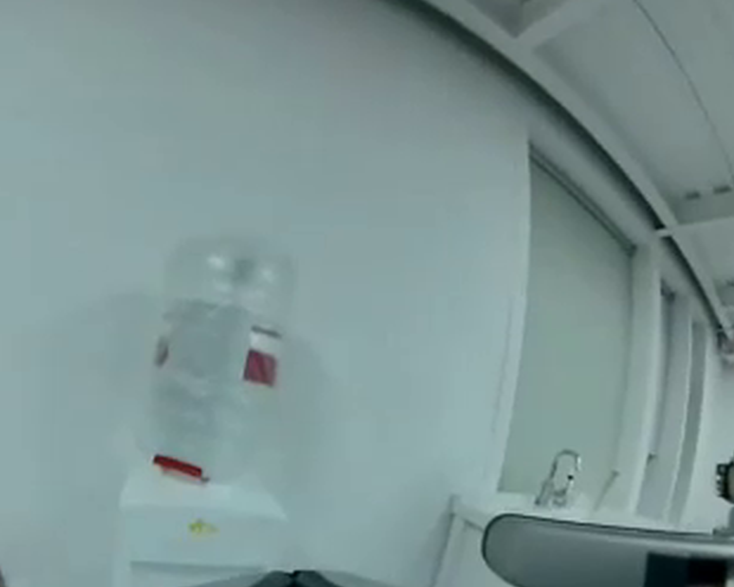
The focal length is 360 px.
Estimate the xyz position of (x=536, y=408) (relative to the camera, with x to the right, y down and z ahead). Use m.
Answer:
(0.879, 0.537, 1.721)

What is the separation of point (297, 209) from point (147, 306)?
0.499 metres

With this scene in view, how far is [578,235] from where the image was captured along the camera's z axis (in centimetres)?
227.1

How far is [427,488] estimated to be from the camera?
1.082 m

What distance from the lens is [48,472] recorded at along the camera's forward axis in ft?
1.826

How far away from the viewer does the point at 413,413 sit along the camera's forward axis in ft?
3.632

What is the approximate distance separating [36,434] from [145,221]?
1.970ft

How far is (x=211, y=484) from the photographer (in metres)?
0.539

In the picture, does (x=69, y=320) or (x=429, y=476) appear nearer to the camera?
(x=69, y=320)

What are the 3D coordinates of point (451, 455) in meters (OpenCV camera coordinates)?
(0.311, 0.546, 1.159)

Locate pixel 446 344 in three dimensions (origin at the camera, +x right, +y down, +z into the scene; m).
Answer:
(0.274, 0.167, 1.236)

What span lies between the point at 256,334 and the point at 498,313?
1063mm

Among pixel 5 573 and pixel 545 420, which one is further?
pixel 545 420

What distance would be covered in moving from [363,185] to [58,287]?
92.6 centimetres

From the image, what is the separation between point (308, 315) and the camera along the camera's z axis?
99.3 centimetres

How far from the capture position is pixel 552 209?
2137mm

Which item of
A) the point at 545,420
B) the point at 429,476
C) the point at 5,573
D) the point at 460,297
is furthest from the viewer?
the point at 545,420

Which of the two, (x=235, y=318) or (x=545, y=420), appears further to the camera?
(x=545, y=420)

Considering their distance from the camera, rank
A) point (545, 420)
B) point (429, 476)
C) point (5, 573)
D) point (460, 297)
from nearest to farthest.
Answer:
point (5, 573), point (429, 476), point (460, 297), point (545, 420)

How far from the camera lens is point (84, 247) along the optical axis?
73.5 centimetres

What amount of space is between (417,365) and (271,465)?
56.7cm

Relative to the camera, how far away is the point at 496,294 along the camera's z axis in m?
1.427

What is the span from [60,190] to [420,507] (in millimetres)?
1425
